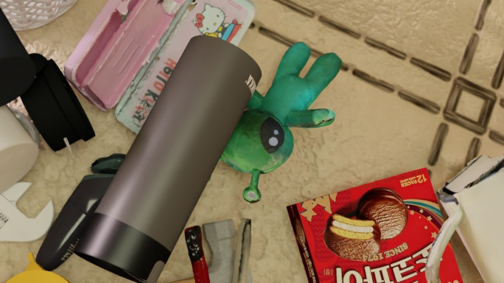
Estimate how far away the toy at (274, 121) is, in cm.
71.8
